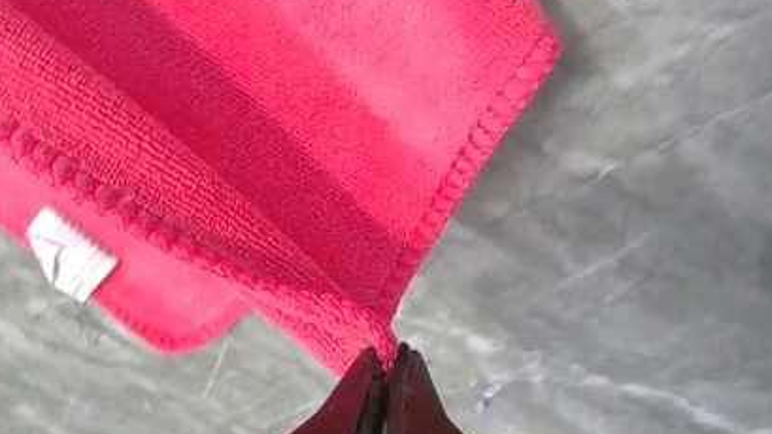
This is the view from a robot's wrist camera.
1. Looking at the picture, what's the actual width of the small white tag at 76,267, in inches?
1.0 inches.
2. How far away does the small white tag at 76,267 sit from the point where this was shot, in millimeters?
217 millimeters.
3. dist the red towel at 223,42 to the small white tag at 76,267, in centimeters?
9.7 centimeters.
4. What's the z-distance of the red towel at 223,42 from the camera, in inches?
6.1 inches.
